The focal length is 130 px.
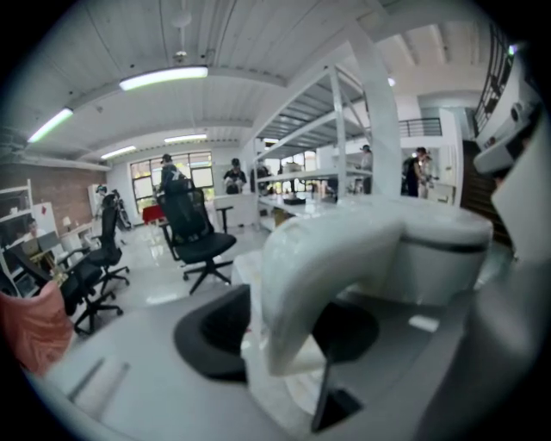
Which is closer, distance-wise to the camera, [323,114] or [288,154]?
[323,114]

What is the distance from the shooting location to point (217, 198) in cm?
213.4

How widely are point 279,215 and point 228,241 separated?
107.9 centimetres

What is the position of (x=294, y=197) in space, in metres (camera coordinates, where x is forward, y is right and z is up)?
(1.738, 0.246, 0.308)

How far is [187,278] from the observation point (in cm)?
120.8

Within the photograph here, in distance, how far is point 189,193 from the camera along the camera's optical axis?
127.4 centimetres

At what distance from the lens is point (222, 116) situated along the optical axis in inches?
109.62

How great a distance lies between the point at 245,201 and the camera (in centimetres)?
238.7

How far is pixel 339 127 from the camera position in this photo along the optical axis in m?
0.752

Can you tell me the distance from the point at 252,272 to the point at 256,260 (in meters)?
0.071

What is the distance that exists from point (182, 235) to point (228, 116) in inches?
135.05

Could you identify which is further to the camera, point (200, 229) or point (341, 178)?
point (200, 229)

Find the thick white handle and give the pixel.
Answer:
(318, 267)

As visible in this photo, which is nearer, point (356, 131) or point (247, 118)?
point (356, 131)

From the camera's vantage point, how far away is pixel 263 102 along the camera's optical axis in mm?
2412

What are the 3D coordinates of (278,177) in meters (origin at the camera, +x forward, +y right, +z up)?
(1.680, 0.023, 0.566)

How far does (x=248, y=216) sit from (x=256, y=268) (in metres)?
2.193

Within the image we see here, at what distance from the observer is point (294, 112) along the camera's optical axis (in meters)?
1.379
